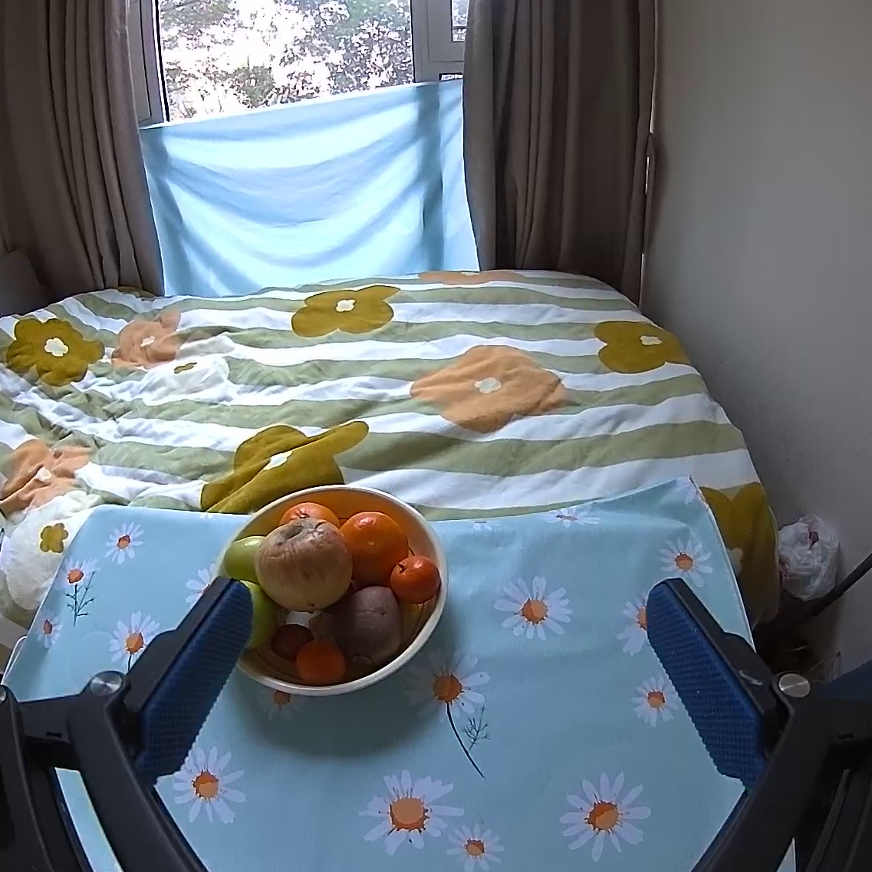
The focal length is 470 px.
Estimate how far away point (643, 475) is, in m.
0.690
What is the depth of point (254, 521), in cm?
40.3
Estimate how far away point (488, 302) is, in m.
1.133
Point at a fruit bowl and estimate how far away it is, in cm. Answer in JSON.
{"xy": [262, 665], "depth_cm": 31.7}
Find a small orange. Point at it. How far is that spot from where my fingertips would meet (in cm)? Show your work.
Where the fingertips would meet: pixel (449, 580), depth ≈ 12.9 cm
Small orange: pixel (373, 537), depth ≈ 36.2 cm
Forward = object depth - fingertip depth = 36.2 - 12.9 = 23.3 cm
Right of the fingertips ≈ -5.7 cm
Down from the fingertips ≈ 3.1 cm
Total distance = √(forward² + right² + down²) = √(23.3² + (-5.7)² + 3.1²) = 24.2 cm
